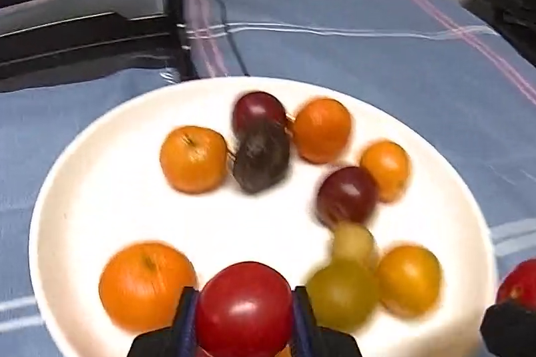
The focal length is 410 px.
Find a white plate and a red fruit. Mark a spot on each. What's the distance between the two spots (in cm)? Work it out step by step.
White plate: at (105, 197), depth ≈ 23.8 cm
Red fruit: at (246, 306), depth ≈ 10.3 cm
Difference in the image plane ≈ 8.8 cm
Depth difference = 23.8 − 10.3 = 13.5 cm
Total distance = √(difference in the image plane² + depth difference²) = √(8.8² + 13.5²) = 16.1 cm
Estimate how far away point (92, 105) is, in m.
0.326
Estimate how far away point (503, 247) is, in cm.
23.7
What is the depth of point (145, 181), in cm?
25.2
